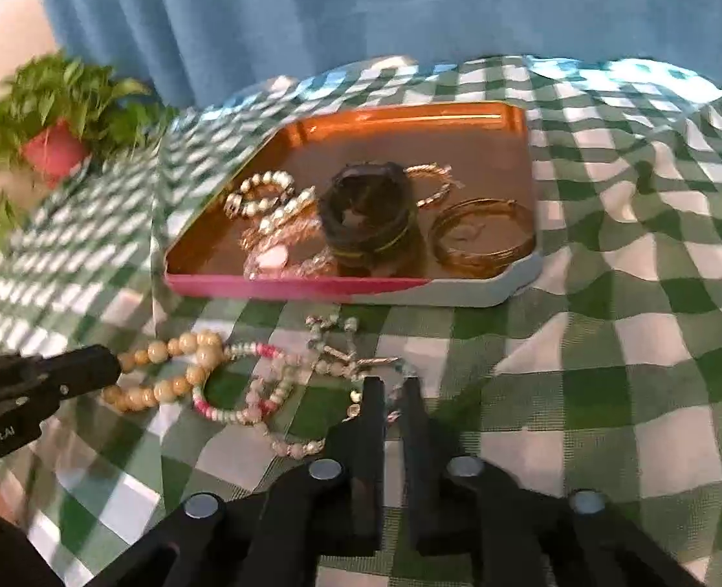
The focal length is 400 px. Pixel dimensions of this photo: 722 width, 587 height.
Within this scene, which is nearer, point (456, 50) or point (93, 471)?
point (93, 471)

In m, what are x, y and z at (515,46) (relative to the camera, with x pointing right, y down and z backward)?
(0.191, -0.313, -0.403)

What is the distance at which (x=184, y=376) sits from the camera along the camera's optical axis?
19.6 centimetres

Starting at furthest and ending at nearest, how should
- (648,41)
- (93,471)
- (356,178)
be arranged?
(648,41)
(356,178)
(93,471)

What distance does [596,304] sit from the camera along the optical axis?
6.27 inches

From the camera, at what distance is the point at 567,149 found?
27.2 cm

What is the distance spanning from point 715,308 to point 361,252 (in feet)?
0.608

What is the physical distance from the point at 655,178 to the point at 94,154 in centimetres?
87.4

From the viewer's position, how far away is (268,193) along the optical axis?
32.8cm

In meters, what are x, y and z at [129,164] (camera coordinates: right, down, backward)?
(-0.415, -0.225, -0.594)

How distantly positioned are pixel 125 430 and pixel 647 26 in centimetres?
62.9

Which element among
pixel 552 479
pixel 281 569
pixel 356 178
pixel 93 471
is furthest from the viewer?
pixel 356 178

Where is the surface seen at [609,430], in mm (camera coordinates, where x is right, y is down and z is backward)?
(88, 50, -117)

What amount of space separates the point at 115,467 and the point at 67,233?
0.445 m

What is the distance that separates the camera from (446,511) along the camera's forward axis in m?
0.068

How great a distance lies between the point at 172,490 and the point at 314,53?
1.940ft

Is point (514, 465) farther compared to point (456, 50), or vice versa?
point (456, 50)

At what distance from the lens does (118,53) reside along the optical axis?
58.4cm

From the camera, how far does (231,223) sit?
311mm

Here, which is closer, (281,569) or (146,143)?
(281,569)

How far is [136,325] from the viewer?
0.243 meters

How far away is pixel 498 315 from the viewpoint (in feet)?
0.567

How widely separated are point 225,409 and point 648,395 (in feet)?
0.601
